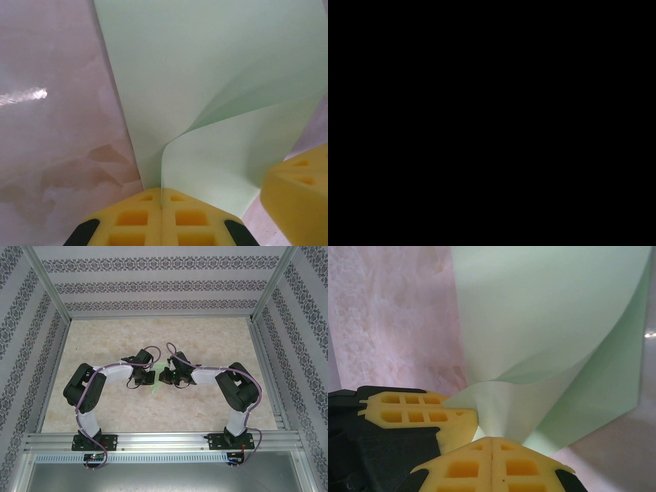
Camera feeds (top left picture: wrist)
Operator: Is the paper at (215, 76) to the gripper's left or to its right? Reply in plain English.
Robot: It's right for the paper at (215, 76).
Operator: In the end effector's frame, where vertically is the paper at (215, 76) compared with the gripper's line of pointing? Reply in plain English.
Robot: Approximately 5.2 cm up.
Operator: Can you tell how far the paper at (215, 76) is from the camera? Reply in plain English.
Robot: Looks like 8.8 cm.
